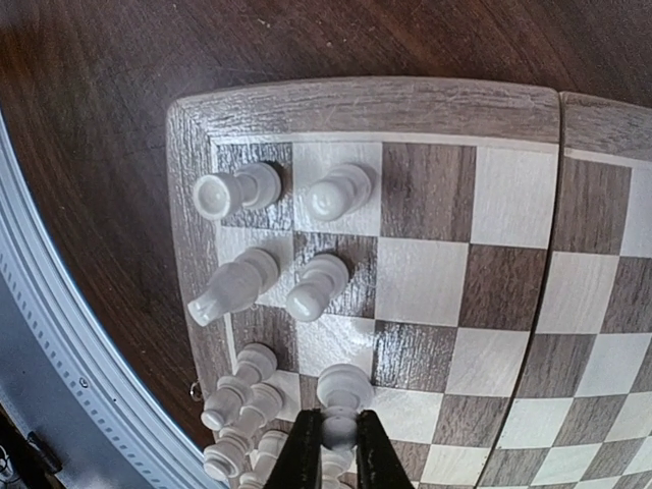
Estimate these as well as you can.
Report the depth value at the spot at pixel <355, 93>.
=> 10.2 cm
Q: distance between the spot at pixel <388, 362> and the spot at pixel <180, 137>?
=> 11.8 cm
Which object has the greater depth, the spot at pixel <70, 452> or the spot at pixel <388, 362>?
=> the spot at pixel <70, 452>
